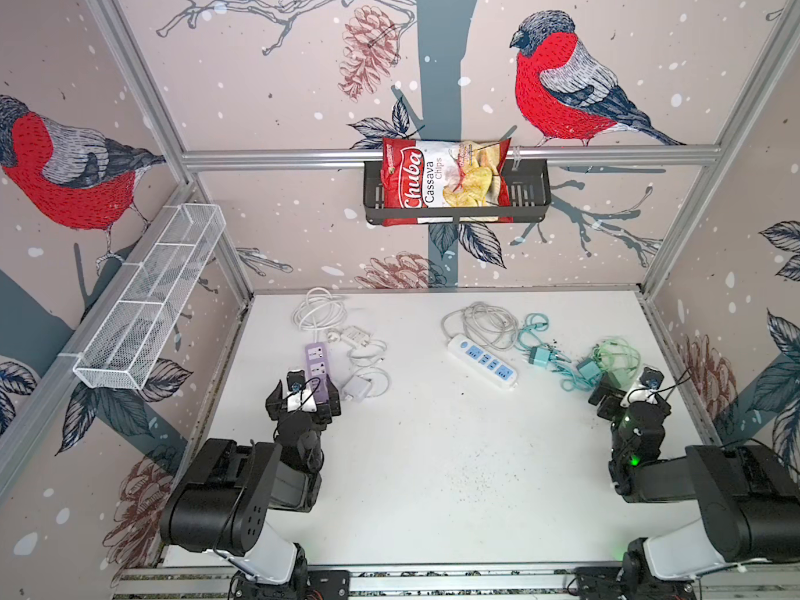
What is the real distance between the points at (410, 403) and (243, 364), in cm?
45.2
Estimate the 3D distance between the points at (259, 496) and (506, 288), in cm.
97.1
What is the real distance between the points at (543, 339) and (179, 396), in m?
0.904
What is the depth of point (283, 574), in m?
0.622
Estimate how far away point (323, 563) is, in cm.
77.9
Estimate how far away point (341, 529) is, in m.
0.836
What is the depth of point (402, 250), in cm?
120.7
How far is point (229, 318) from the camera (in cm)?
123.3
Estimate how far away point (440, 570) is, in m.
0.777
